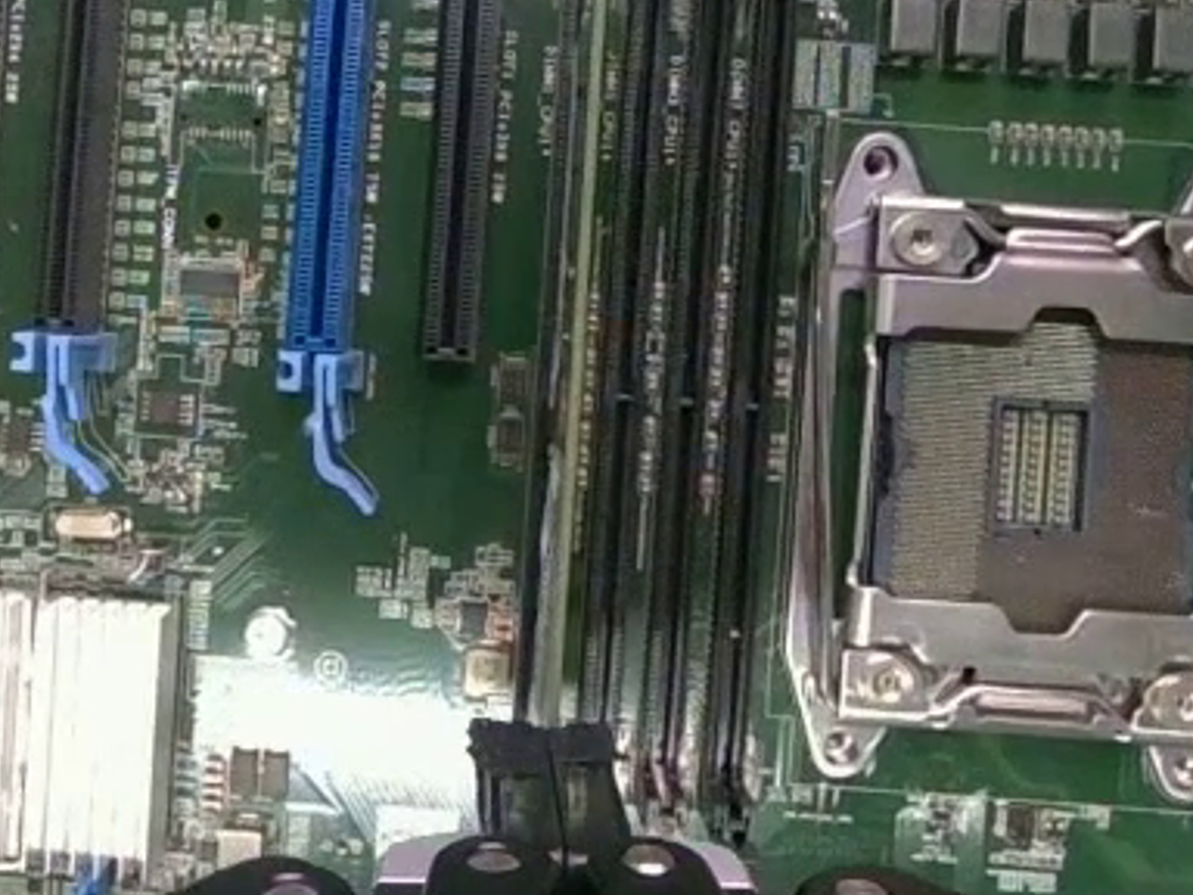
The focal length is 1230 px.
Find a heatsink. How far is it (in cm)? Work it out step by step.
Pixel: (29, 713)
Endpoints: (18, 867), (32, 600)
Size in pixels = sqrt((32 - 18)^2 + (867 - 600)^2) = 267 px
Physical size: about 4.2 cm
Distance from the camera = focal length * physical size / size in pixels = 1230 * 4.2 / 267 = 19.3 cm
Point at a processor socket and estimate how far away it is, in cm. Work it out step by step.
Pixel: (1042, 452)
Endpoints: (1038, 731), (1075, 210)
Size in pixels = sqrt((1075 - 1038)^2 + (731 - 210)^2) = 522 px
Physical size: about 8.2 cm
Distance from the camera = focal length * physical size / size in pixels = 1230 * 8.2 / 522 = 19.3 cm
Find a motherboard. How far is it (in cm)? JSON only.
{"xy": [669, 147], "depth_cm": 19.7}
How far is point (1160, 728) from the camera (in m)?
0.19
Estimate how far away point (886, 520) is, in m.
0.19
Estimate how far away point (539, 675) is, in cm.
19.6
